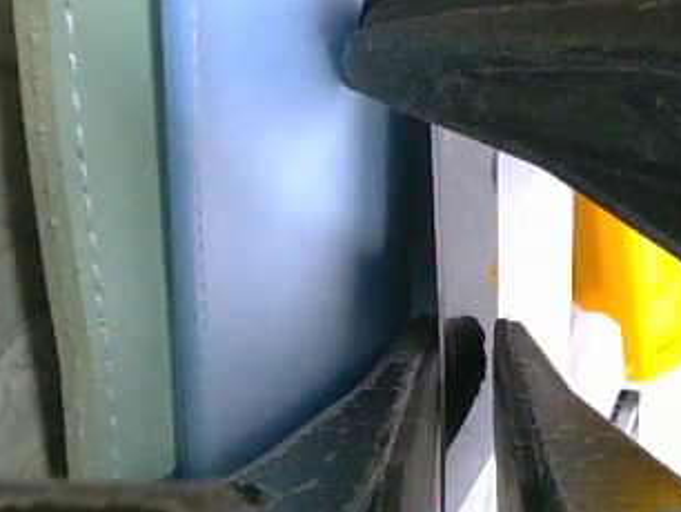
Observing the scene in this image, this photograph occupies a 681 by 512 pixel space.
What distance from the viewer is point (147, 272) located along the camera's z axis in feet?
0.283

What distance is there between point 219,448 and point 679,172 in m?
0.063

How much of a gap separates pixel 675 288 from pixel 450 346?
0.183 m

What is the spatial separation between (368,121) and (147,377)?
48mm

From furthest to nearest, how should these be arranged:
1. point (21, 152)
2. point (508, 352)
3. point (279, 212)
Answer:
point (508, 352), point (279, 212), point (21, 152)

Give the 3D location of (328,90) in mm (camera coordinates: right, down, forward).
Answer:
(-1, -20, 107)

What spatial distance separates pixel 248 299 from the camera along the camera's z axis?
97 mm

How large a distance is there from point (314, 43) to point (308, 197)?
18mm

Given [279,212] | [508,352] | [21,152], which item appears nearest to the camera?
[21,152]

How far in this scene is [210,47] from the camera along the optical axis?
85mm

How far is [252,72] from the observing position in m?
0.092

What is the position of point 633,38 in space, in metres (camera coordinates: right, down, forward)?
(0.027, -0.020, 0.078)

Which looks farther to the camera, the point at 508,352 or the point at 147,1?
the point at 508,352

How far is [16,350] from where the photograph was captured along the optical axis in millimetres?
81

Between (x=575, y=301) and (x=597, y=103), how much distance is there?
0.737 ft

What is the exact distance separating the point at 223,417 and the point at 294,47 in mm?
41

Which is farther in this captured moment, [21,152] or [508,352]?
[508,352]

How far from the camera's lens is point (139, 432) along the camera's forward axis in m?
0.089

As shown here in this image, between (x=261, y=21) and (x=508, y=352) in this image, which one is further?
(x=508, y=352)

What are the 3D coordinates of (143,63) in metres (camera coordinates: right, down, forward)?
(-0.017, -0.017, 0.081)

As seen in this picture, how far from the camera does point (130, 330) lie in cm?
8.6

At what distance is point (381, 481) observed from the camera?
82 mm

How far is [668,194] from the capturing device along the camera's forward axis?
107mm
